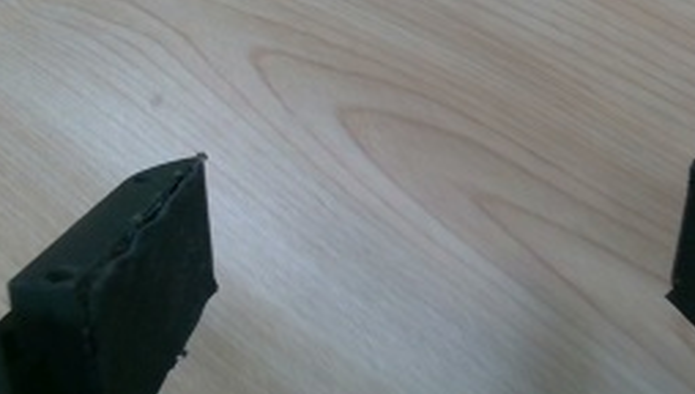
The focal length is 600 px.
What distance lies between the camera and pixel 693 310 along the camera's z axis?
91 mm

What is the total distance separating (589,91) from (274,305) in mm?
94

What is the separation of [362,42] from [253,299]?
0.072m

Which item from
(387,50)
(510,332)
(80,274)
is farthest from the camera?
(387,50)

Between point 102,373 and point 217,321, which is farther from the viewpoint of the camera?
point 217,321

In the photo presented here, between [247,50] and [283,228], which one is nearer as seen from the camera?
[283,228]

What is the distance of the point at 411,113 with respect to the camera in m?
0.147

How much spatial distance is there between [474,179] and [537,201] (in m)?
0.015

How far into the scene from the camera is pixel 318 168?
141 millimetres

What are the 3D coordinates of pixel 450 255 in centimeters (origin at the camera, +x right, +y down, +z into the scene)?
(2.3, 1.3, 13.2)

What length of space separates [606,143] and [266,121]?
0.084 m

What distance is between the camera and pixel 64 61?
0.154 metres

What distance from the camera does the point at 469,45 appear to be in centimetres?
15.5

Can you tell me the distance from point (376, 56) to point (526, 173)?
1.94 inches

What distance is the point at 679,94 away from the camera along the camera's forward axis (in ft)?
0.484

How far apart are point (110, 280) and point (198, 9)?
0.112 metres

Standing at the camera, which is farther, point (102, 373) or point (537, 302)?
point (537, 302)

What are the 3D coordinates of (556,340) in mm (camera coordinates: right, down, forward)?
(44, 30, 124)

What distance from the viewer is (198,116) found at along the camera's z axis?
147 millimetres

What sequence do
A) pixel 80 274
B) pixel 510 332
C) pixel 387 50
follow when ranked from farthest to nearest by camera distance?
pixel 387 50 > pixel 510 332 > pixel 80 274

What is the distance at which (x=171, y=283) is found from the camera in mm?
83

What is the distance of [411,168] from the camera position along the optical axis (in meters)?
0.140

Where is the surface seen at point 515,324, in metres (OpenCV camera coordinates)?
(0.036, 0.027, 0.125)
